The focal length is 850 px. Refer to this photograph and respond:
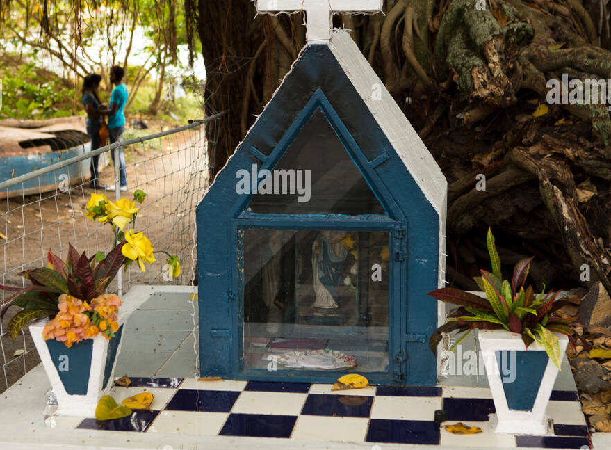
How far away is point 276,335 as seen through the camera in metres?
4.20

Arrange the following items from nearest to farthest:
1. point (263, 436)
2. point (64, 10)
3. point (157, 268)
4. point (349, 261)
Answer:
point (263, 436) → point (349, 261) → point (157, 268) → point (64, 10)

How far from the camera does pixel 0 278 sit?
8.29 m

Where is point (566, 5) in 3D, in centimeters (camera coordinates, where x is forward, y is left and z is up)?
(626, -190, 160)

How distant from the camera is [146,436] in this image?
3.46 meters

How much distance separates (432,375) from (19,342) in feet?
13.6

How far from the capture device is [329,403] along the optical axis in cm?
383

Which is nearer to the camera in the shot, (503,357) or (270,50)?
(503,357)

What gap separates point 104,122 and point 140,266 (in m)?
8.82

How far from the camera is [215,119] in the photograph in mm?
7088

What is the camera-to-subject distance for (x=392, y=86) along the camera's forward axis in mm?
6076

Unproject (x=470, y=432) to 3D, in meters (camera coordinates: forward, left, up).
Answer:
(3.51, -0.67, -0.85)

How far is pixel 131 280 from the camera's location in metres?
8.02

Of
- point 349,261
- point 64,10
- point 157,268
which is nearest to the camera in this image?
point 349,261

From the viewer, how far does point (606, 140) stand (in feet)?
17.4

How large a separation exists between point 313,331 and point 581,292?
204cm

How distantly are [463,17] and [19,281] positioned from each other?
498cm

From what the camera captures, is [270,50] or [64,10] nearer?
[270,50]

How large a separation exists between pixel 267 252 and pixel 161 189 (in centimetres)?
947

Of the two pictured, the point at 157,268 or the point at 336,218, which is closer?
the point at 336,218

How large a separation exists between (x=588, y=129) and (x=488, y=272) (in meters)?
2.40

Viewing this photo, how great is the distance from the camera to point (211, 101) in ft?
24.5

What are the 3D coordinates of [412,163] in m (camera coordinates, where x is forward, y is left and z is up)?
(4.00, -0.50, 0.29)
